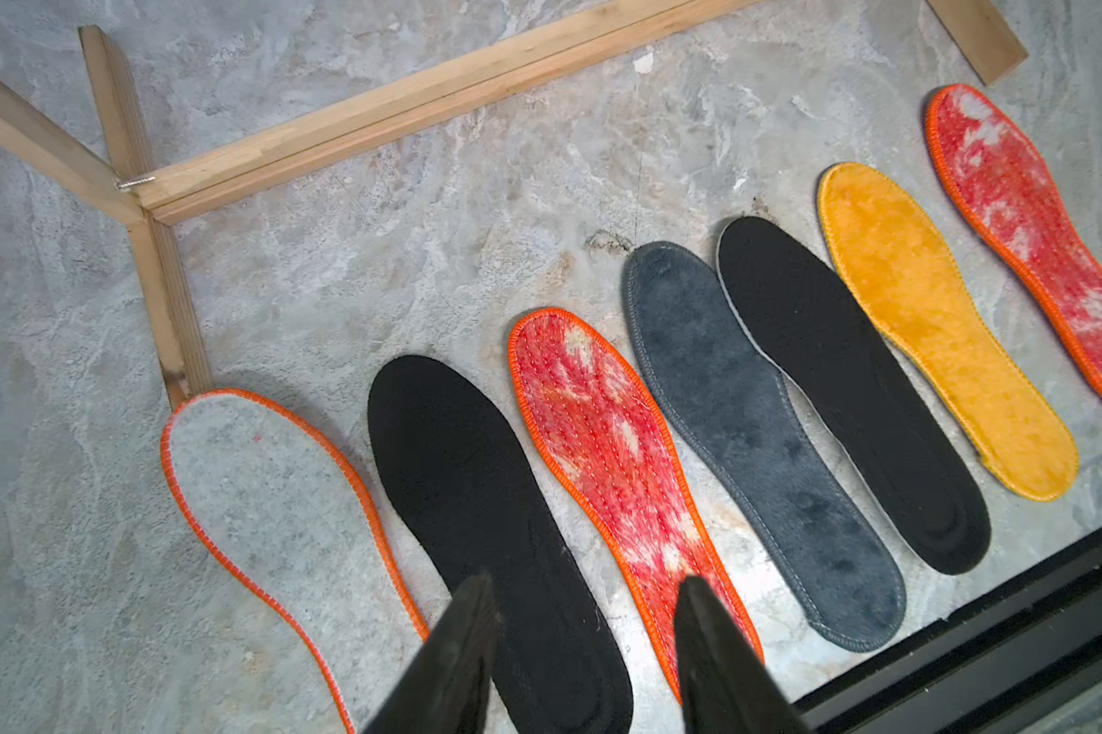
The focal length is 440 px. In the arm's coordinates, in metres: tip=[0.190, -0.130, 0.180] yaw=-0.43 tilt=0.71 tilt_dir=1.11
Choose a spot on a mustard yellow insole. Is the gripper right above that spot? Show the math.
Mustard yellow insole: at (889, 252)
Going straight down, the gripper lands at: (573, 509)
Gap right in the image ≈ 0.217 m
Gap up in the image ≈ 0.156 m
Image right, in the arm's axes = (cos(yaw), sin(yaw)) = (cos(-0.43), sin(-0.43)) = (0.909, -0.417)
Image up, in the arm's axes = (-sin(yaw), cos(yaw)) = (0.417, 0.909)
Move = gap right × image right + gap up × image up = 0.217 × (0.909, -0.417) + 0.156 × (0.417, 0.909) = (0.262, 0.051) m
New position = tip + move = (0.190, -0.130) + (0.262, 0.051) = (0.452, -0.079) m
Length of the move = √(0.262² + 0.051²) = 0.267 m
Lined up (within 0.02 m)? 0.267 ≥ 0.02, so no
